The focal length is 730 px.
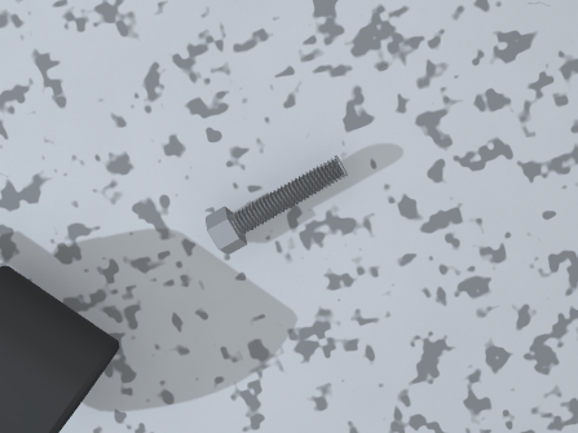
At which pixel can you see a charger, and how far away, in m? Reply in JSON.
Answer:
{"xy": [8, 352], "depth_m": 0.216}

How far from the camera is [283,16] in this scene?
228 millimetres

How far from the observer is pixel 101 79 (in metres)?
0.23

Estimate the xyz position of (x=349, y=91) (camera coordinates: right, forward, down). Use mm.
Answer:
(20, 231, -40)

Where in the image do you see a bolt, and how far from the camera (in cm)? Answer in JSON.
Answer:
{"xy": [268, 207], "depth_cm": 22.9}

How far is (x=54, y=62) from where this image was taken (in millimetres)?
235

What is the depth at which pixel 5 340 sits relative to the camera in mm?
216

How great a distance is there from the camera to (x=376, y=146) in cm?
23.3

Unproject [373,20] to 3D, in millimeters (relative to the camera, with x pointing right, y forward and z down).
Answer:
(27, 227, -62)

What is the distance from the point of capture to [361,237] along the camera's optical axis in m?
0.24

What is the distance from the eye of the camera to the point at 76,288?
0.25m

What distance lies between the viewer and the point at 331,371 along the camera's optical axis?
0.809 feet
